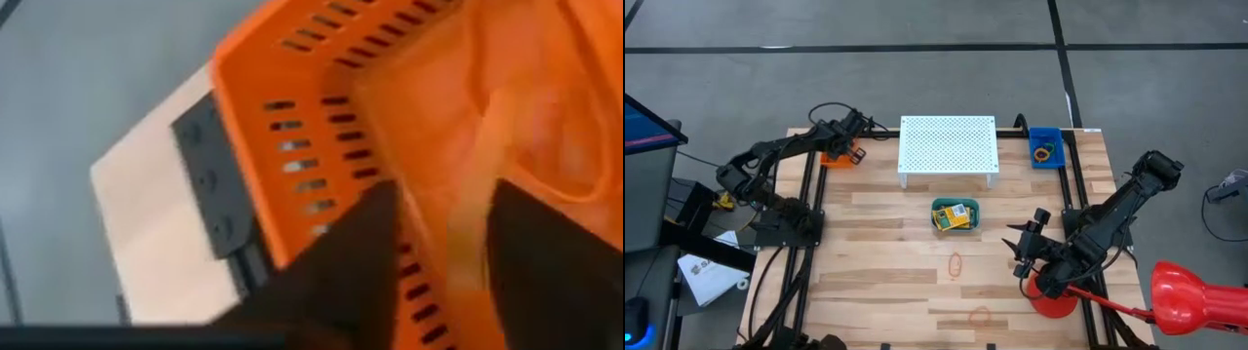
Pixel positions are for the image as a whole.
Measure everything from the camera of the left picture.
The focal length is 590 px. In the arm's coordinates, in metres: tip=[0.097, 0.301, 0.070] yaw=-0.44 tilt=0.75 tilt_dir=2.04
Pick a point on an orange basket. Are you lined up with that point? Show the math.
Orange basket: at (352, 24)
Going straight down, the gripper lands at: (578, 185)
Gap right in the picture ≈ -0.060 m
Gap up in the picture ≈ 0.049 m
Picture right, in the arm's axes = (cos(yaw), sin(yaw)) = (cos(-0.44), sin(-0.44)) = (0.905, -0.426)
Picture up, in the arm's axes = (-sin(yaw), cos(yaw)) = (0.426, 0.905)
Move = gap right * picture right + gap up * picture up = -0.060 * (0.905, -0.426) + 0.049 * (0.426, 0.905) = (-0.033, 0.070) m
New position = tip + move = (0.097, 0.301) + (-0.033, 0.070) = (0.064, 0.371) m
Length of the move = sqrt((-0.033)^2 + 0.070^2) = 0.077 m
Lined up (within 0.02 m)? 0.077 >= 0.02, so no
